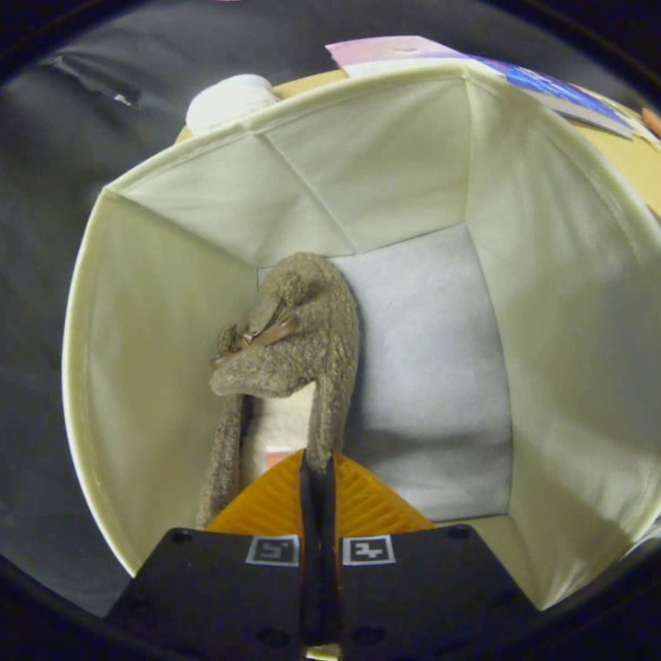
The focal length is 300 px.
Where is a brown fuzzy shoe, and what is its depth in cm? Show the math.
Pixel: (291, 350)
Edges: (211, 386), (349, 399)
Span in the image = √((349 - 211)² + (399 - 386)²) = 139 px
True span ≈ 7.1 cm
Depth = focal length × true span / span in the image = 300 × 7.1 / 139 = 15.3 cm
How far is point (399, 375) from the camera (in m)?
0.200
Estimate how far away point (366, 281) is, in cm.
21.1
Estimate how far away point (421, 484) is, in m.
0.187
